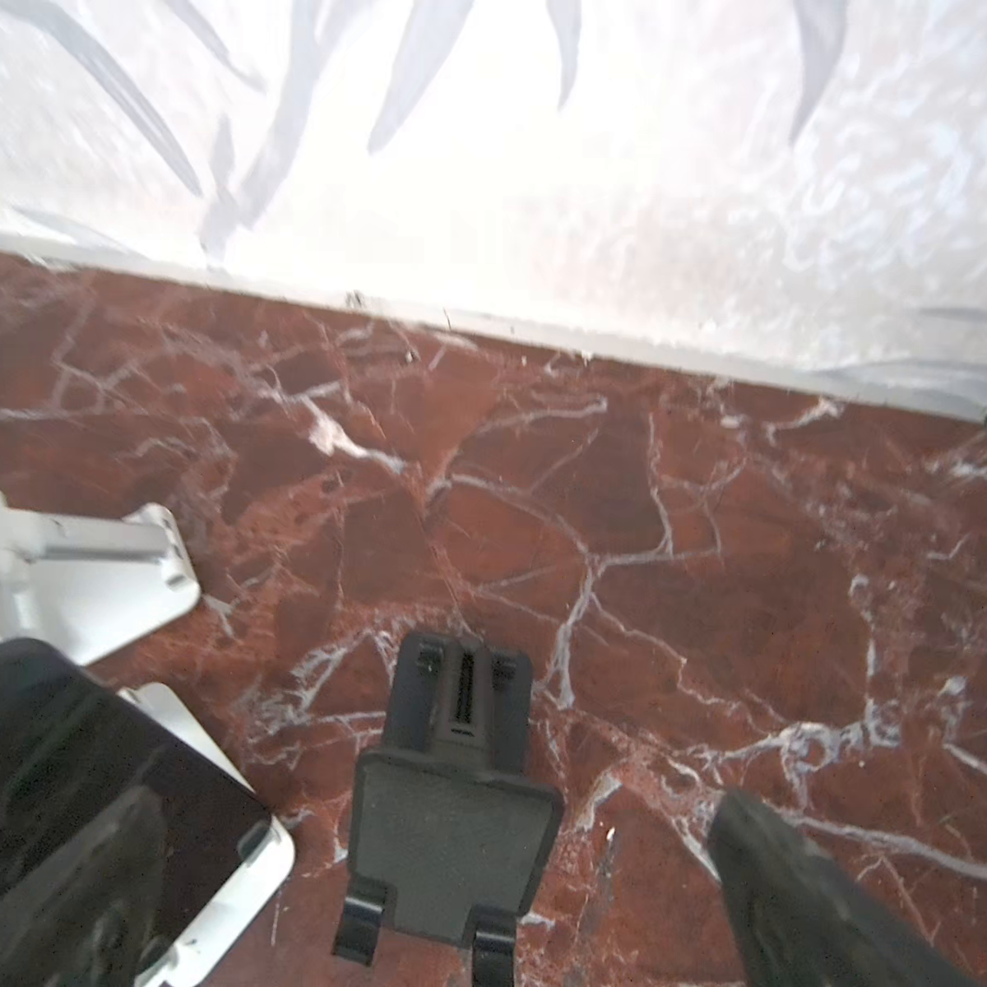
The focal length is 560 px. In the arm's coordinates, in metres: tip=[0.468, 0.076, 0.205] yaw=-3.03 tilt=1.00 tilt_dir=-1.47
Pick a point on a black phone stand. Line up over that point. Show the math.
Black phone stand: pixel (453, 824)
Spot straight below the gripper: (430, 834)
Gap right in the image ≈ 0.007 m
Gap up in the image ≈ 0.002 m
Image right, in the arm's axes = (cos(yaw), sin(yaw)) = (cos(-3.03), sin(-3.03)) = (-0.994, -0.111)
Image up, in the arm's axes = (-sin(yaw), cos(yaw)) = (0.111, -0.994)
Move = gap right · image right + gap up · image up = 0.007 · (-0.994, -0.111) + 0.002 · (0.111, -0.994) = (-0.007, -0.003) m
Goal = tip + move = (0.468, 0.076) + (-0.007, -0.003) = (0.461, 0.073) m
Distance to move = √((-0.007)² + (-0.003)²) = 0.008 m
Lined up before moving (within 0.02 m)? 0.008 < 0.02, so yes
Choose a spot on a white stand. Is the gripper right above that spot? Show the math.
White stand: pixel (81, 584)
Spot straight below the gripper: (430, 834)
Gap right in the image ≈ -0.187 m
Gap up in the image ≈ 0.108 m
Image right, in the arm's axes = (cos(yaw), sin(yaw)) = (cos(-3.03), sin(-3.03)) = (-0.994, -0.111)
Image up, in the arm's axes = (-sin(yaw), cos(yaw)) = (0.111, -0.994)
Move = gap right · image right + gap up · image up = -0.187 · (-0.994, -0.111) + 0.108 · (0.111, -0.994) = (0.198, -0.087) m
Goal = tip + move = (0.468, 0.076) + (0.198, -0.087) = (0.666, -0.011) m
Distance to move = √(0.198² + (-0.087)²) = 0.216 m
Lined up (within 0.02 m)? 0.216 ≥ 0.02, so no
